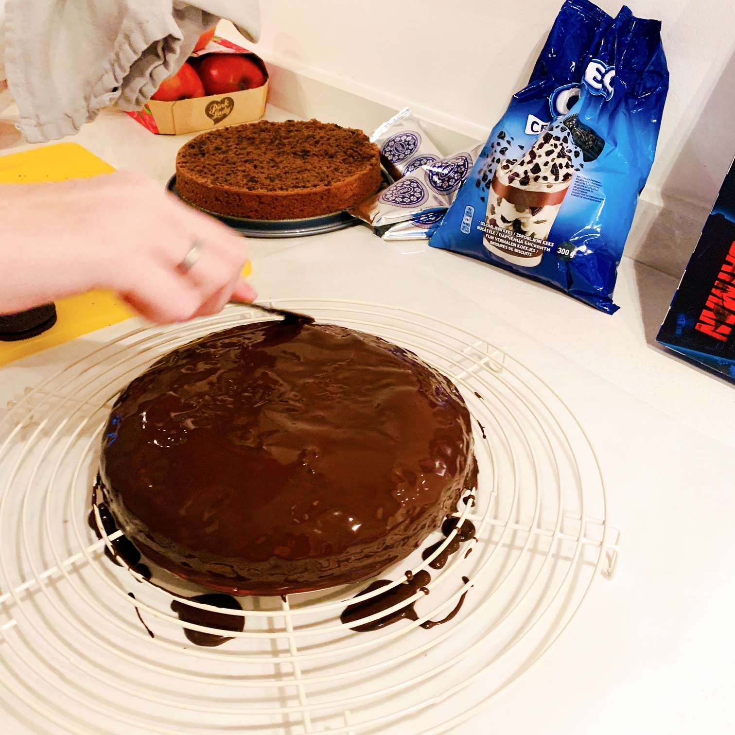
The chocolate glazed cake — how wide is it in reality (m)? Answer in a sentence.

I'd say 0.240 m.

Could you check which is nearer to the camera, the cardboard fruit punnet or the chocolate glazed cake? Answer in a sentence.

The chocolate glazed cake sits closer.

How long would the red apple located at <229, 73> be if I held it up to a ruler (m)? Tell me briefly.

Approximately 0.073 m.

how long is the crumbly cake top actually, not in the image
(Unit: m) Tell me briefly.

Probably 0.195 m.

